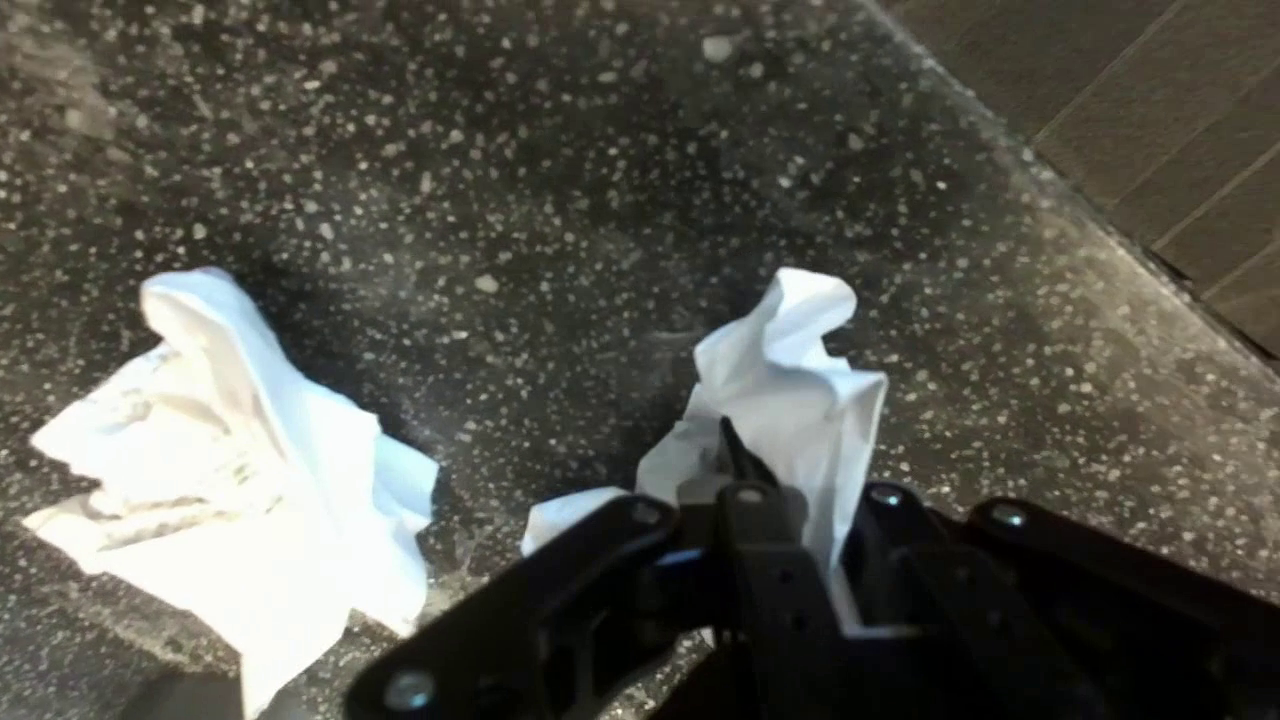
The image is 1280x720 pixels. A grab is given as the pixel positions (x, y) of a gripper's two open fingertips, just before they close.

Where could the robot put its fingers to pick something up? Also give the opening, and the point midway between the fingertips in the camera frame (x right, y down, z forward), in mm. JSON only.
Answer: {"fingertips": [[113, 360], [345, 336]], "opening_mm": 49, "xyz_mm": [-86, -3, 153]}

